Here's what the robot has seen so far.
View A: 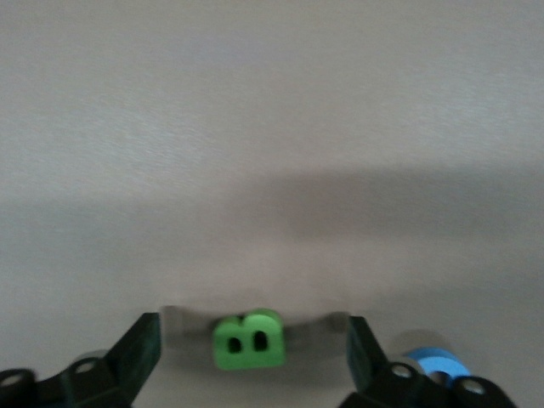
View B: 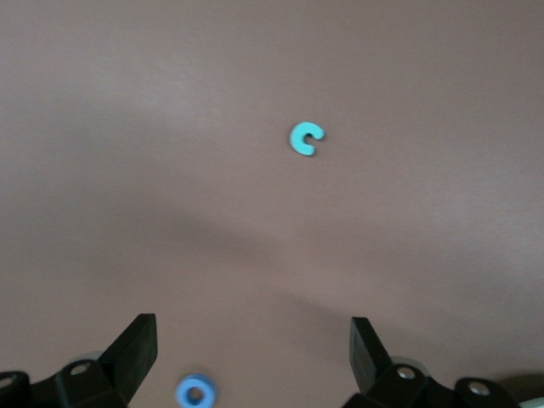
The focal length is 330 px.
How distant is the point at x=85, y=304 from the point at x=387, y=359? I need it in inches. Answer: Best guess: 11.2 inches.
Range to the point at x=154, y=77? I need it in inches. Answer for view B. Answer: I'd estimate 10.7 inches.
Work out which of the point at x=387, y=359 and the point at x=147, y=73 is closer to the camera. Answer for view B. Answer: The point at x=387, y=359 is closer to the camera.
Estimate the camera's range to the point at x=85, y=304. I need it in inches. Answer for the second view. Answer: It's 11.8 inches away.
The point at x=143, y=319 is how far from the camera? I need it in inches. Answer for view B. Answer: The point at x=143, y=319 sits about 5.7 inches away.
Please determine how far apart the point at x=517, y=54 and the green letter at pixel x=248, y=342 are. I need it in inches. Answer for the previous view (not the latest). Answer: Best guess: 6.6 inches.
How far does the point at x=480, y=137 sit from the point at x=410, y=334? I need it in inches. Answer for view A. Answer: About 3.7 inches apart.
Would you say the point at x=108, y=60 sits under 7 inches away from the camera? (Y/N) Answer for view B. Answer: N.
